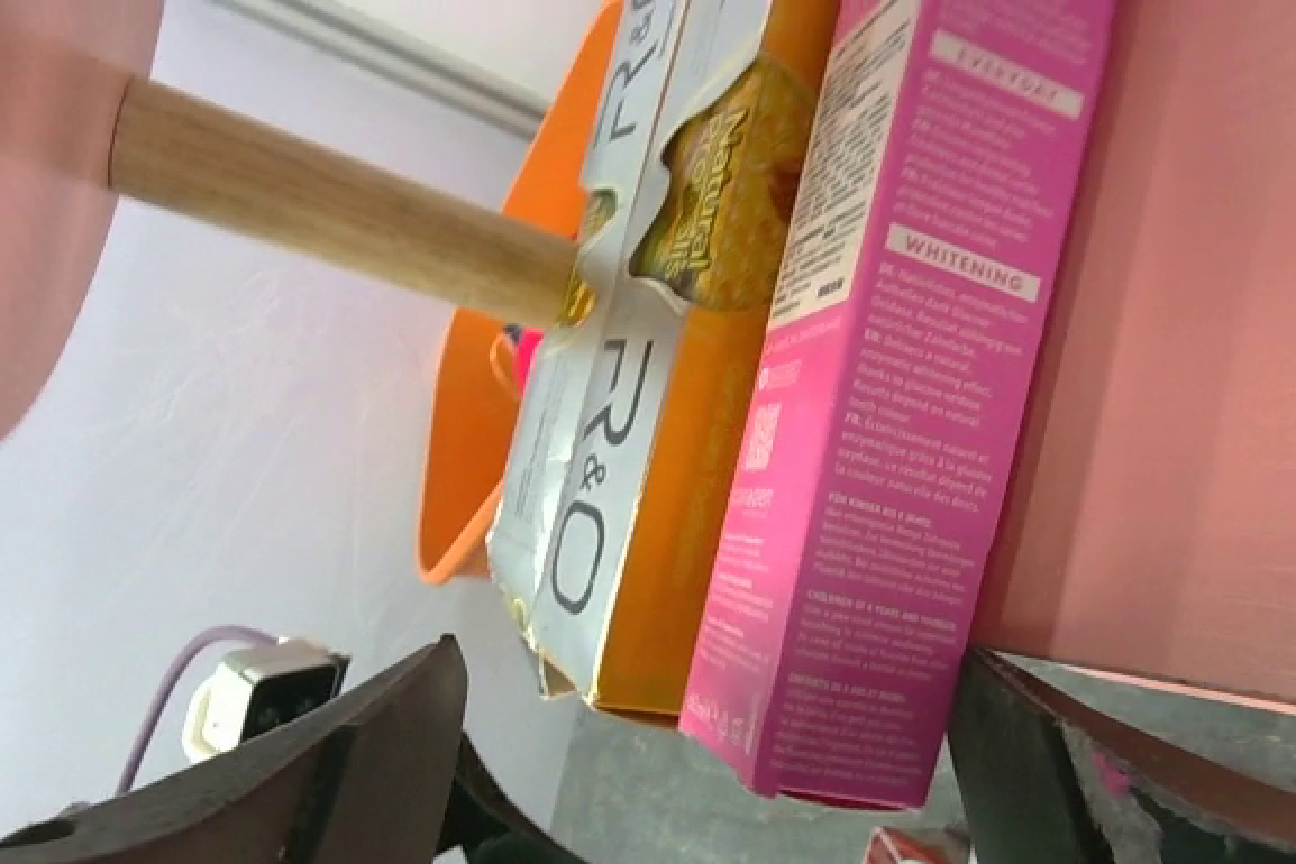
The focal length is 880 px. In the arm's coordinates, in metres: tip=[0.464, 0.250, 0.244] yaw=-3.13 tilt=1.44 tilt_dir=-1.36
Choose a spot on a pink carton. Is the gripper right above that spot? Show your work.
Pink carton: pixel (955, 106)
Going straight down, the gripper lands at: (716, 665)
Offset right in the image ≈ 0.066 m
Offset up in the image ≈ 0.069 m
Image right, in the arm's axes = (cos(yaw), sin(yaw)) = (cos(-3.13), sin(-3.13)) = (-1.000, -0.012)
Image up, in the arm's axes = (-sin(yaw), cos(yaw)) = (0.012, -1.000)
Move = offset right × image right + offset up × image up = 0.066 × (-1.000, -0.012) + 0.069 × (0.012, -1.000) = (-0.065, -0.070) m
Goal = tip + move = (0.464, 0.250) + (-0.065, -0.070) = (0.399, 0.180) m
Length of the move = √((-0.065)² + (-0.070)²) = 0.096 m
Lined up (within 0.02 m)? 0.096 ≥ 0.02, so no
